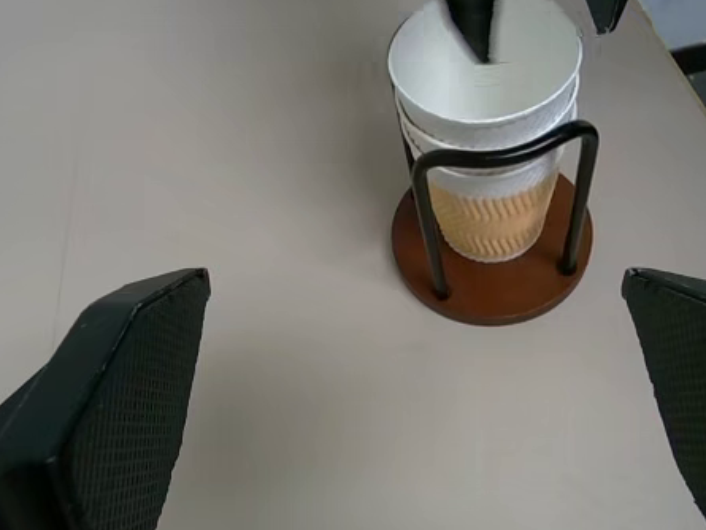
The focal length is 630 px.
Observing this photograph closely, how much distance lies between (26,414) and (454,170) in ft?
0.644

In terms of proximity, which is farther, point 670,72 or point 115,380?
point 670,72

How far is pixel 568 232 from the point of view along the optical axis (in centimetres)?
27.9

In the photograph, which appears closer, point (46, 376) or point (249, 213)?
point (46, 376)

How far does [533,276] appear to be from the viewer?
30.3 cm

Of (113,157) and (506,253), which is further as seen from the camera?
(113,157)

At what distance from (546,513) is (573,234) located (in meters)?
0.119

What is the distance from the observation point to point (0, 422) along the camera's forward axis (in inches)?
2.42

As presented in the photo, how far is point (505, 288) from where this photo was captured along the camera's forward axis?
0.304m

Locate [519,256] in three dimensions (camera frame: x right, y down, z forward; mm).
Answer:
(82, -4, 309)

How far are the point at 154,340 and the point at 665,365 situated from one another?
2.84 inches

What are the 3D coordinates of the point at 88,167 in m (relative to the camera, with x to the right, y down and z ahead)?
(-0.177, -0.066, 0.414)

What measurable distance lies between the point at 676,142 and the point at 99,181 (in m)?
0.349

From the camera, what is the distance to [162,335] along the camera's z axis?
0.267ft

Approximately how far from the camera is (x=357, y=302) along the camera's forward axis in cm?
32.2

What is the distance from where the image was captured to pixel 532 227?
291mm

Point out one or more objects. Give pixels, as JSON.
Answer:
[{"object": "wire cup holder", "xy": [491, 275]}, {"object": "paper cups", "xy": [489, 115]}]

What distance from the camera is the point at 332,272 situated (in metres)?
0.333
